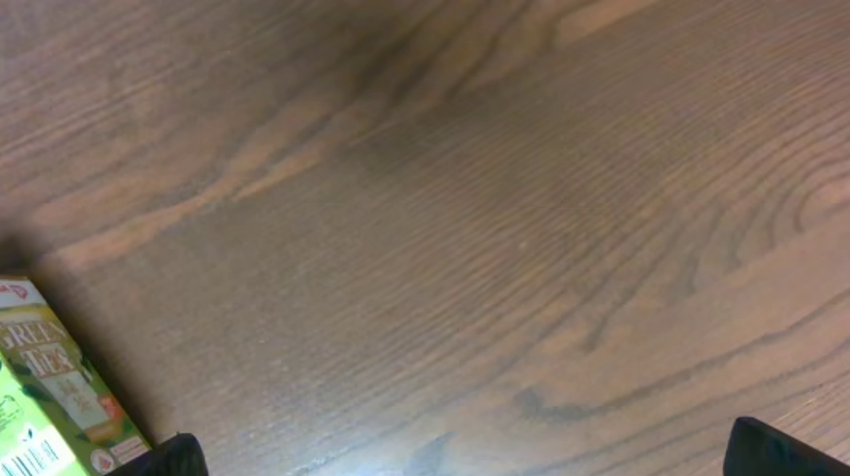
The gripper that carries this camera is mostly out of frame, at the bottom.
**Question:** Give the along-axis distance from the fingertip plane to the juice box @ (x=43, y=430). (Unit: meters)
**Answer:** approximately 0.113 meters

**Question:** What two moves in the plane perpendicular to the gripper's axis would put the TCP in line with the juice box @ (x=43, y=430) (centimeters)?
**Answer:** left: 19.0 centimeters / down: 8.9 centimeters

